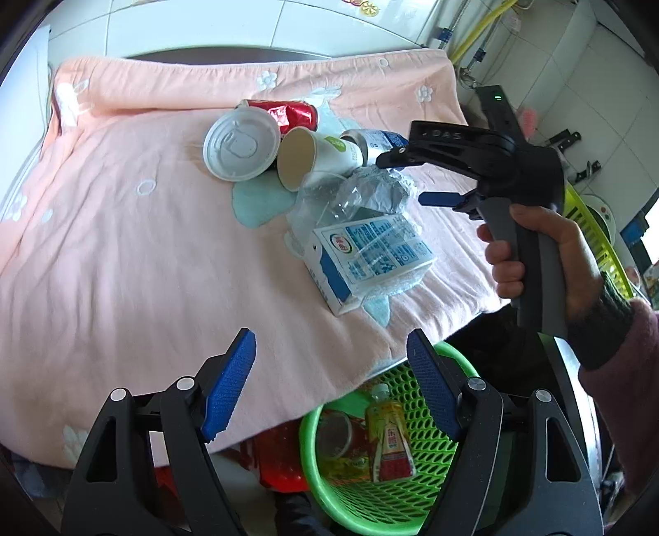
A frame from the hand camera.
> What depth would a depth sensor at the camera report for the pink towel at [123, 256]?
Around 0.171 m.
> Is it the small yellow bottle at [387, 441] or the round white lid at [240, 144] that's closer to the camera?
Pretty sure it's the round white lid.
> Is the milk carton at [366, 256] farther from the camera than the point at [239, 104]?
No.
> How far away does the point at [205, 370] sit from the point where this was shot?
It's 0.078 m away.
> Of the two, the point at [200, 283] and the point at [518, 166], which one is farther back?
The point at [200, 283] is deeper.
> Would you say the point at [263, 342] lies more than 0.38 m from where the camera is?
No.
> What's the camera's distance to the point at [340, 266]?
Around 0.192 m.
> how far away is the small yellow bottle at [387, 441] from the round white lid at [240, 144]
I'd say 0.453 m.
